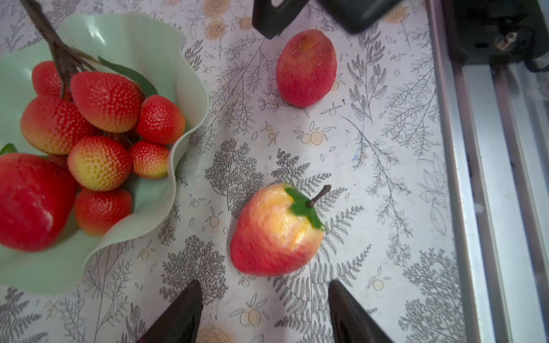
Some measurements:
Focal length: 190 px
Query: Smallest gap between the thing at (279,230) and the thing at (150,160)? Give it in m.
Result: 0.085
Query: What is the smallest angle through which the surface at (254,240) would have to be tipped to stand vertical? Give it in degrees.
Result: 59
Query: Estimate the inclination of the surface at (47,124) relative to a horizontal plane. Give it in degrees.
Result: 26
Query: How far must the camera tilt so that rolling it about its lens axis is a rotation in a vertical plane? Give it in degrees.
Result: 72
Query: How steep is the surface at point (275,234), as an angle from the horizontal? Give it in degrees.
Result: 12
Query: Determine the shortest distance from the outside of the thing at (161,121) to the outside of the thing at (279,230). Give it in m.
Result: 0.087
